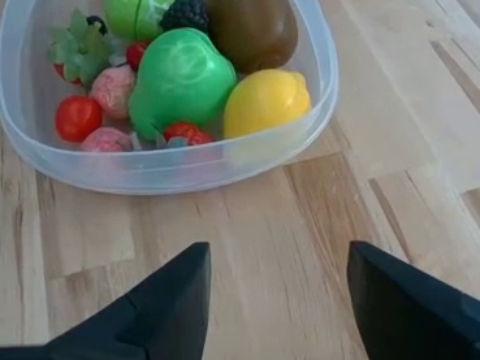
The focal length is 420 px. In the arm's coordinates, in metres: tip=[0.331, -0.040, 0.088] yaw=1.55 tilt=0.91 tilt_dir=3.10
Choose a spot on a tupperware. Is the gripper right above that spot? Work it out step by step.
Tupperware: at (160, 170)
Where the gripper would land: (262, 340)
Gap right in the picture ≈ -0.051 m
Gap up in the picture ≈ 0.072 m
Picture right, in the arm's axes = (cos(yaw), sin(yaw)) = (cos(1.55), sin(1.55)) = (0.021, 1.000)
Picture up, in the arm's axes = (-sin(yaw), cos(yaw)) = (-1.000, 0.021)
Move = gap right × picture right + gap up × picture up = -0.051 × (0.021, 1.000) + 0.072 × (-1.000, 0.021) = (-0.073, -0.049) m
Goal = tip + move = (0.331, -0.040) + (-0.073, -0.049) = (0.258, -0.089) m
Distance to move = √((-0.073)² + (-0.049)²) = 0.088 m
Lined up (within 0.02 m)? 0.088 ≥ 0.02, so no
